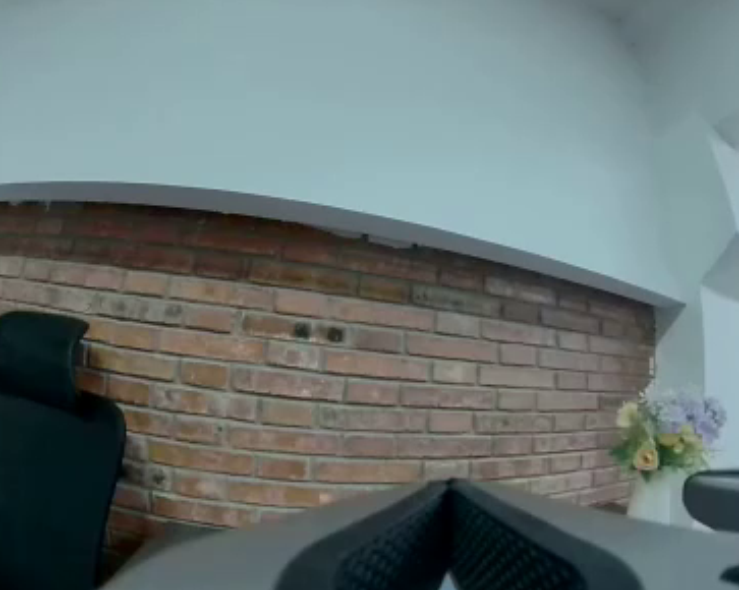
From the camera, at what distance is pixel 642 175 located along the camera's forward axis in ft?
2.512

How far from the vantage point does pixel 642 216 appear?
2.370ft

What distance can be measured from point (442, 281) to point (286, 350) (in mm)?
388

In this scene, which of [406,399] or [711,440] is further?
[406,399]

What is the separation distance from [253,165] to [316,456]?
1.938 ft

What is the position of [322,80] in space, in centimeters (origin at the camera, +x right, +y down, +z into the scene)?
(-12.5, -49.0, 65.7)

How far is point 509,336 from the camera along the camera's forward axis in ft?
2.342

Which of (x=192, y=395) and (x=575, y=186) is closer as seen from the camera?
(x=192, y=395)

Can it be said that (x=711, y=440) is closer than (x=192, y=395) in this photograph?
Yes

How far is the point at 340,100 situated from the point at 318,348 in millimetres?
543

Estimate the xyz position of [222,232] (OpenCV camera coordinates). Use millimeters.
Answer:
(-329, -141, 689)

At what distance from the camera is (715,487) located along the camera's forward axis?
0.073 m

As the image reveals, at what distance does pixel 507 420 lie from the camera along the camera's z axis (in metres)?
0.660

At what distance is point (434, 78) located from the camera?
0.704 meters

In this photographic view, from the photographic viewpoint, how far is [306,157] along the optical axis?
0.604 meters

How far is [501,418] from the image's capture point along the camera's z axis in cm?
66.0

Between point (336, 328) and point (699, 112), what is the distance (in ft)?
4.799

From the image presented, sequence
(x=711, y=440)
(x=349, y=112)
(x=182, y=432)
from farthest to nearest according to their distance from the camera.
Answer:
(x=349, y=112) → (x=182, y=432) → (x=711, y=440)

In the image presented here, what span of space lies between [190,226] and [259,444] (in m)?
0.495

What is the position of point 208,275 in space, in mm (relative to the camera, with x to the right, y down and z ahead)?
(-349, -46, 664)

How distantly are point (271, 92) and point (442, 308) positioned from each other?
62.2cm

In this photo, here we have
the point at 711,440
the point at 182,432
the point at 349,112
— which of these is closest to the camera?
the point at 711,440

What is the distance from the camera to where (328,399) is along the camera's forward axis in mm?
633
